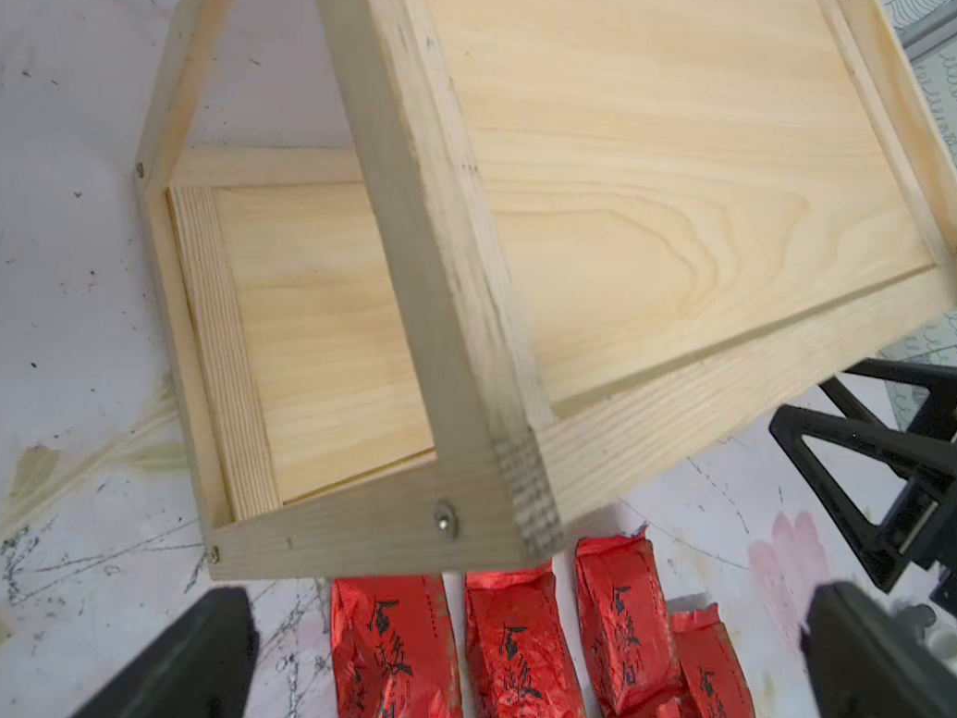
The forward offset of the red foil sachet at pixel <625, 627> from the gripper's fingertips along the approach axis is 169 millimetres.
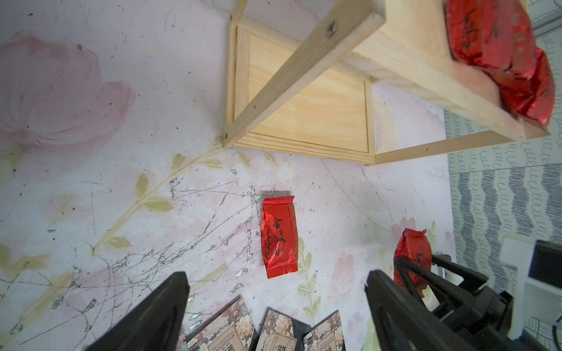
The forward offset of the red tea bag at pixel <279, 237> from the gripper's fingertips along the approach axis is 143 millimetres.
